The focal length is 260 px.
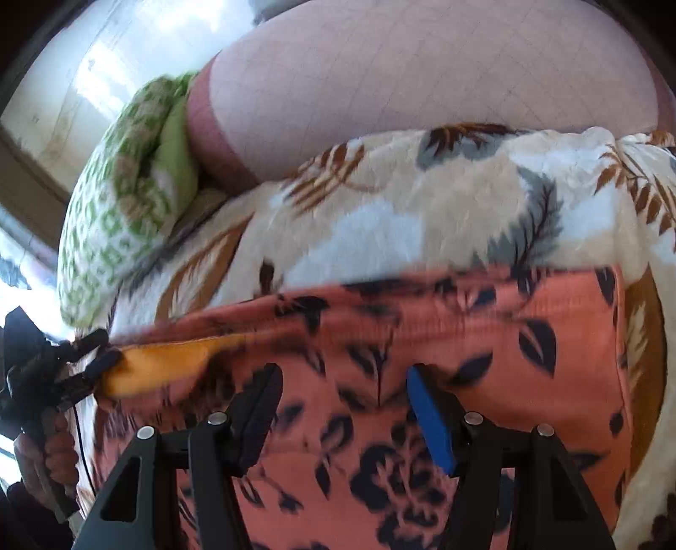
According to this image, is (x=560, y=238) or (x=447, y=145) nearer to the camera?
(x=560, y=238)

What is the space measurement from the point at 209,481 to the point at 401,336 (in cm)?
10.4

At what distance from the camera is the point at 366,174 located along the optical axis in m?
0.208

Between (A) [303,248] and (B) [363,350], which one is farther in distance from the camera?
(A) [303,248]

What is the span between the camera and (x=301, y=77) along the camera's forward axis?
199mm

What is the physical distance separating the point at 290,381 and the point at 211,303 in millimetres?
129

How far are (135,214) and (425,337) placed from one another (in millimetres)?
334

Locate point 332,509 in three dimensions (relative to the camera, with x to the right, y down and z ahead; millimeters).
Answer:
(-5, 101, 95)

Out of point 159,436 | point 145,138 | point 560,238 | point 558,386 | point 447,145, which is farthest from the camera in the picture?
point 145,138

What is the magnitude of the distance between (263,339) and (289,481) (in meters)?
0.084

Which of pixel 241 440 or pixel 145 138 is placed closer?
pixel 241 440

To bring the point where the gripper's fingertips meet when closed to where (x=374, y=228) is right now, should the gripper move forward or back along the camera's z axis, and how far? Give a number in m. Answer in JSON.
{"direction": "forward", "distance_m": 0.050}

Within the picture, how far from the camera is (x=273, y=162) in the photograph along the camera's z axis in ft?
0.913

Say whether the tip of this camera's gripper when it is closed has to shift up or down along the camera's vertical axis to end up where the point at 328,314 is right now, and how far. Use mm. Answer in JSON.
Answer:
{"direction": "up", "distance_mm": 28}

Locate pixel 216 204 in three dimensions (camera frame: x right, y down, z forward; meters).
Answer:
(-0.176, -0.132, 0.319)

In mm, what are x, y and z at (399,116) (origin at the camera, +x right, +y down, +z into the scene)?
(58, -185, 214)

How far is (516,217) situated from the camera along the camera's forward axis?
0.137m

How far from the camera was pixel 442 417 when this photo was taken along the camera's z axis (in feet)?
0.251

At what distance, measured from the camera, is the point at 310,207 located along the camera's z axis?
0.714ft

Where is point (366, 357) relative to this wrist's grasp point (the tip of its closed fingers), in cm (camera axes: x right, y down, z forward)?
(1.1, -0.7, 0.0)

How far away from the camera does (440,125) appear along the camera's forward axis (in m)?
0.208

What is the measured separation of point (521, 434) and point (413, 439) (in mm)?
51

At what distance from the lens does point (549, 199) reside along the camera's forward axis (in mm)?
129

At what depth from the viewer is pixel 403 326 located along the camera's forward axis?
0.126 metres

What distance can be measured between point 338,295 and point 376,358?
0.040 meters

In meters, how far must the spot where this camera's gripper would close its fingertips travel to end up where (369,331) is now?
0.023

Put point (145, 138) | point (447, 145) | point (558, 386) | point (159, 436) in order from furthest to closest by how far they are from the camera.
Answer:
point (145, 138) > point (447, 145) > point (558, 386) > point (159, 436)
